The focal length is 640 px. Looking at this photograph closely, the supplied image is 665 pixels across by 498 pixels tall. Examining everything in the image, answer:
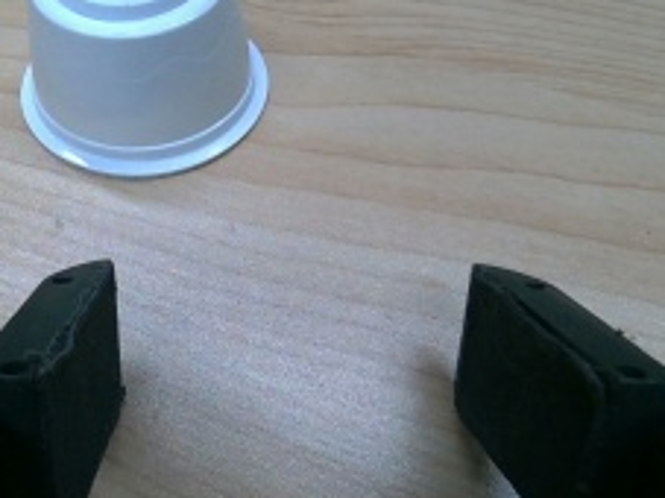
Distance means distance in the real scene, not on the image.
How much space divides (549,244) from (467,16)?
2.60 inches

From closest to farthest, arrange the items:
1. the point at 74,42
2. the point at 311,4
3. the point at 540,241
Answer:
the point at 74,42
the point at 540,241
the point at 311,4

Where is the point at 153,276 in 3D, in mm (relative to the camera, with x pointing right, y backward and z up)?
(-33, -114, -5)

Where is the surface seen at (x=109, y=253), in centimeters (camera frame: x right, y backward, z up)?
(-4.2, -11.6, -0.1)

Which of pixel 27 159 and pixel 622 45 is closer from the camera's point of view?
pixel 27 159

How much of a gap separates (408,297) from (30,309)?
68 millimetres

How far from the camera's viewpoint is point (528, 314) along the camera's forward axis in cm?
8.4

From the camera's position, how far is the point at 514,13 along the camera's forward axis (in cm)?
16.6

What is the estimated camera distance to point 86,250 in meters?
0.115

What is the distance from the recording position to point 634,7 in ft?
0.565

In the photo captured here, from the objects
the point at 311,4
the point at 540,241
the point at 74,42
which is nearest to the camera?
the point at 74,42

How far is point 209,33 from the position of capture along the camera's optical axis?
0.117 metres

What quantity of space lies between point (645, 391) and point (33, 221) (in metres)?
0.104

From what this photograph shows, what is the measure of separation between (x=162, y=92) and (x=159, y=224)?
0.97 inches

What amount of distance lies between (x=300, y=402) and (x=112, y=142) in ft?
0.204

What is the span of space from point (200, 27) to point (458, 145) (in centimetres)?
5.9

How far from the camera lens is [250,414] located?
0.103m

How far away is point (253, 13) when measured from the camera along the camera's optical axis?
15.7 cm

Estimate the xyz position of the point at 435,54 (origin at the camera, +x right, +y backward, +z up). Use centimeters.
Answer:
(2.3, -15.5, 4.5)

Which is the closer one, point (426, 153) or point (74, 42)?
point (74, 42)

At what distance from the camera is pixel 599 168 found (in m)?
0.142

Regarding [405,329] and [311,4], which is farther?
[311,4]

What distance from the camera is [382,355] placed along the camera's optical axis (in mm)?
112
